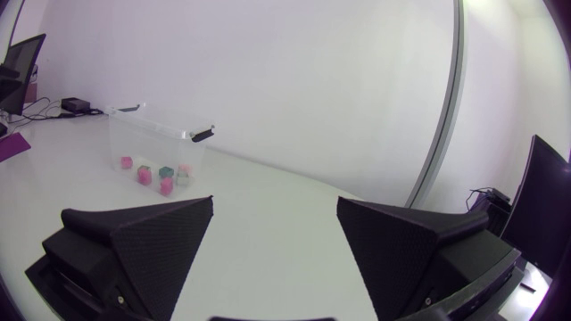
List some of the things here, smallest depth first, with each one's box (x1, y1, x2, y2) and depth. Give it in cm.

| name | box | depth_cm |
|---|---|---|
| clear plastic bin | [105, 104, 214, 198] | 40.6 |
| teal green block | [159, 167, 174, 178] | 42.3 |
| pink cube | [121, 157, 133, 169] | 43.2 |
| pink cube | [160, 177, 173, 196] | 43.3 |
| pink cube | [137, 168, 152, 185] | 43.6 |

